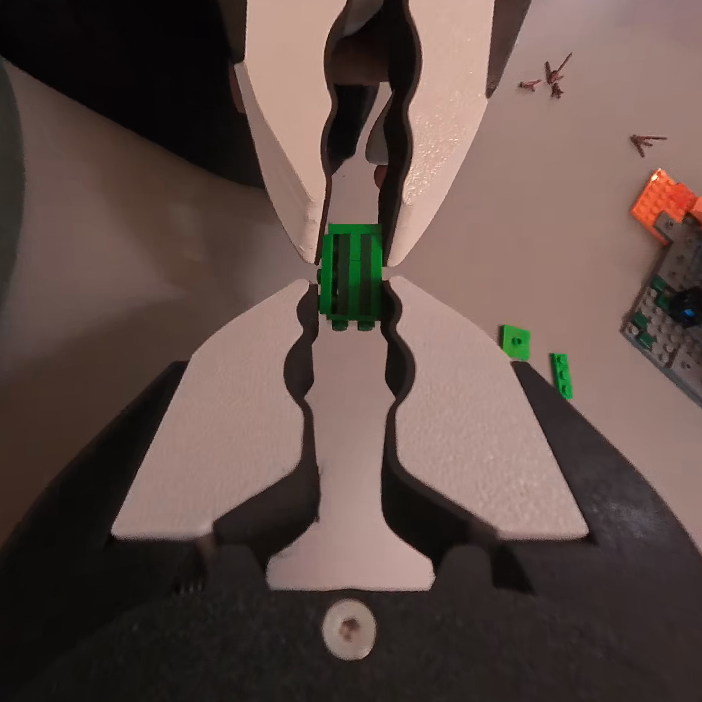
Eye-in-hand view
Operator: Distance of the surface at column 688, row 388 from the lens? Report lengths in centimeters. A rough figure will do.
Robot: The depth is 26 centimeters.
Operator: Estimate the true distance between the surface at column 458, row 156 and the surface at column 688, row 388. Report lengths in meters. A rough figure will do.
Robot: About 0.23 meters.
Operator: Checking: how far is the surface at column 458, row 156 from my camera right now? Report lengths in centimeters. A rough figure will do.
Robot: 13 centimeters, roughly.
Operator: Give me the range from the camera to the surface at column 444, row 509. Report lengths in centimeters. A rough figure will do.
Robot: It's roughly 7 centimeters from the lens.
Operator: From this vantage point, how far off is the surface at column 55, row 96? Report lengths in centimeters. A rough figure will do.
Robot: 19 centimeters or so.
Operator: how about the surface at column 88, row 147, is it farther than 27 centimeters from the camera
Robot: Nope
